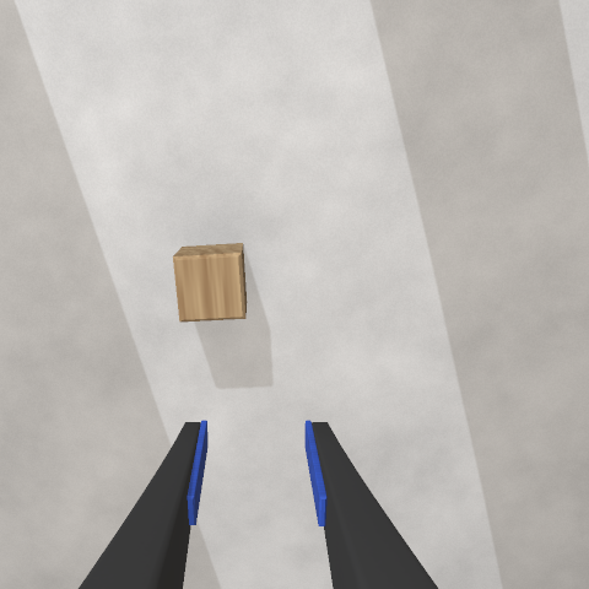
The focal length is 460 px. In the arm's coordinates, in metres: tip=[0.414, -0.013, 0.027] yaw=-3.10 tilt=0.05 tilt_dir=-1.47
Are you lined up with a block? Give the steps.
Block: pixel (210, 282)
Spot straight below the gripper: (255, 323)
Gap right in the image ≈ -0.020 m
Gap up in the image ≈ 0.030 m
Image right, in the arm's axes = (cos(yaw), sin(yaw)) = (cos(-3.10), sin(-3.10)) = (-0.999, -0.042)
Image up, in the arm's axes = (-sin(yaw), cos(yaw)) = (0.042, -0.999)
Move = gap right × image right + gap up × image up = -0.020 × (-0.999, -0.042) + 0.030 × (0.042, -0.999) = (0.021, -0.029) m
New position = tip + move = (0.414, -0.013) + (0.021, -0.029) = (0.435, -0.042) m
Length of the move = √(0.021² + (-0.029)²) = 0.036 m
Lined up (within 0.02 m)? 0.036 ≥ 0.02, so no
